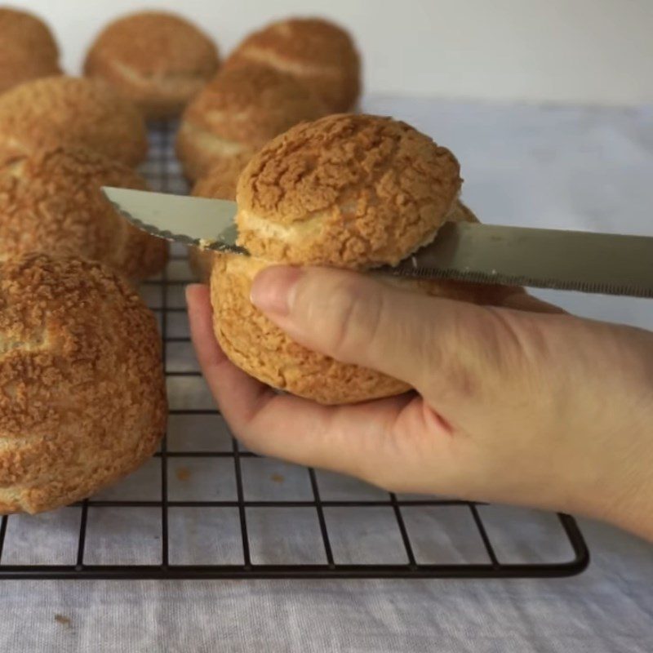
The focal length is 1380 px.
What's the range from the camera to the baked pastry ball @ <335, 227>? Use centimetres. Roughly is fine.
It's roughly 34 centimetres from the lens.
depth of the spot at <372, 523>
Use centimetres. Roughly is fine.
40 centimetres or so.
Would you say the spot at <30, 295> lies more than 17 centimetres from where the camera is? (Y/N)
Y
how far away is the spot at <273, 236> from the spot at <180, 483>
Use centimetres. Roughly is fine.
Straight line: 10 centimetres.
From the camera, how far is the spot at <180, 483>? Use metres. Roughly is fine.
I'd estimate 0.40 metres.
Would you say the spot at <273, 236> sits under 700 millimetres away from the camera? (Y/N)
Y
